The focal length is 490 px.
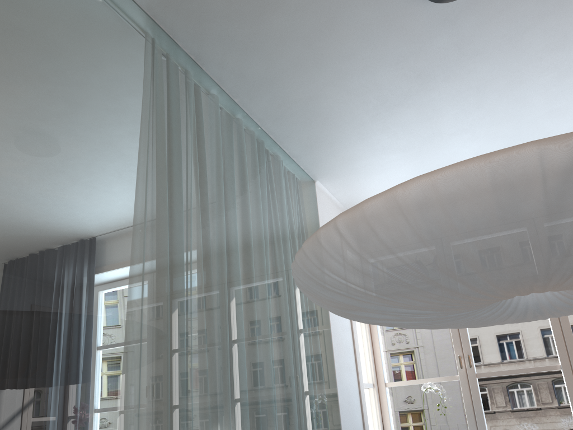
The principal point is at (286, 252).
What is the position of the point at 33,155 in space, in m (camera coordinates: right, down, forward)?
(-0.69, -0.26, 1.35)

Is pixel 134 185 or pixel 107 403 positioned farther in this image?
pixel 134 185

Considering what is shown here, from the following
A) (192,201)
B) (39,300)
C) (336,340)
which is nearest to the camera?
(39,300)

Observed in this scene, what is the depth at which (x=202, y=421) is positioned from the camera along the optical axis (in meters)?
1.80

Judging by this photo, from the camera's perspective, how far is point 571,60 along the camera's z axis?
2.52 meters

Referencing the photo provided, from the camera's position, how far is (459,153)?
11.0ft

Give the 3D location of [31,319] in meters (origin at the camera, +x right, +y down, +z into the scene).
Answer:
(-0.64, 0.17, 1.24)

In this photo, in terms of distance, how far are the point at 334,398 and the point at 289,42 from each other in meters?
2.03

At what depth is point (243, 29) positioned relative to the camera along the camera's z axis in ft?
7.03

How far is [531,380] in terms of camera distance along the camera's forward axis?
2066 inches

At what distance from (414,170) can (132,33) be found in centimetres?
225

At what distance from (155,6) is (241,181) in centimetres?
86

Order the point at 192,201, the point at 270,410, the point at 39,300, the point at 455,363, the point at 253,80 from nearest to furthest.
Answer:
the point at 39,300
the point at 192,201
the point at 270,410
the point at 253,80
the point at 455,363

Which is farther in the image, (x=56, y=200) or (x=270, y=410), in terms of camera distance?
(x=270, y=410)

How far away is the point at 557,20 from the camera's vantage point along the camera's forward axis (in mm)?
2245

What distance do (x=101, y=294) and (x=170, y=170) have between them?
65cm

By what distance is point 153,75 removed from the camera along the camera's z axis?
6.45ft

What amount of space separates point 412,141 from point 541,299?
69.9 inches

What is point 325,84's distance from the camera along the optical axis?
2546 millimetres

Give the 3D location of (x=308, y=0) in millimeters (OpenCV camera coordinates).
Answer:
(90, -1028, 2020)

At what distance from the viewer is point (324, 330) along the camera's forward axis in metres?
3.14

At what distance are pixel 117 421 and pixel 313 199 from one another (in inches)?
91.4

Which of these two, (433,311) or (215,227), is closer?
(433,311)
